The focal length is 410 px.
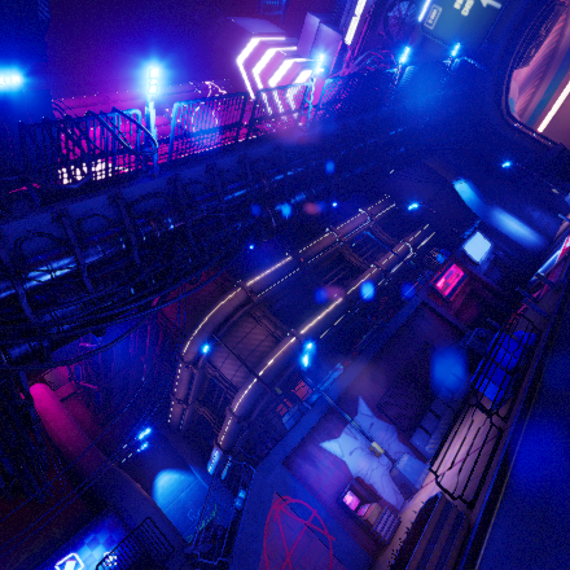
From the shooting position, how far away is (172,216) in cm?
1354

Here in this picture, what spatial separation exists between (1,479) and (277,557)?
53.3 feet

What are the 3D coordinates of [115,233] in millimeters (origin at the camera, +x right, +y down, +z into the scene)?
(-4835, -1559, 12404)

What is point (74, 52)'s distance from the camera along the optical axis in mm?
63299

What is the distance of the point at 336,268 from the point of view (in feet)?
105

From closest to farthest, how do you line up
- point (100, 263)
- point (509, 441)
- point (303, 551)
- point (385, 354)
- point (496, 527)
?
1. point (496, 527)
2. point (509, 441)
3. point (100, 263)
4. point (303, 551)
5. point (385, 354)

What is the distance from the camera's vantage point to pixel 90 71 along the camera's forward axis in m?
67.1

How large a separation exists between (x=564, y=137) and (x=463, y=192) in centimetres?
4420

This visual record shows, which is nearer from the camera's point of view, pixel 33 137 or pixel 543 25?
pixel 33 137

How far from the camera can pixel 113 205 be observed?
1239 centimetres

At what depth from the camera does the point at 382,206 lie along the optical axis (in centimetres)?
3757

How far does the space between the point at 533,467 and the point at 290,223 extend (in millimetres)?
12172

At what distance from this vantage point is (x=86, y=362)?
29346 millimetres

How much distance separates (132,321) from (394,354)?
15800mm

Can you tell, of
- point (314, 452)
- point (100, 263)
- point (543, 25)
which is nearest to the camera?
point (100, 263)

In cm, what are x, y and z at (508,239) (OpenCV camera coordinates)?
(1715, -359, 3010)

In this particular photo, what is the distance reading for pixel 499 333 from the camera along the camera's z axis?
13.8m

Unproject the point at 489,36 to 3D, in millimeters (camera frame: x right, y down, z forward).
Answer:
(15472, -18834, 28440)

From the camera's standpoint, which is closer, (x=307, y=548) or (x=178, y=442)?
(x=307, y=548)

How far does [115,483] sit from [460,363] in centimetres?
2017

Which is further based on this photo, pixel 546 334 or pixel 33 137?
pixel 546 334

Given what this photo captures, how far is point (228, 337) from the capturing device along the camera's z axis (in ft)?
86.3

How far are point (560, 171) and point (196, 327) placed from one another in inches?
1036
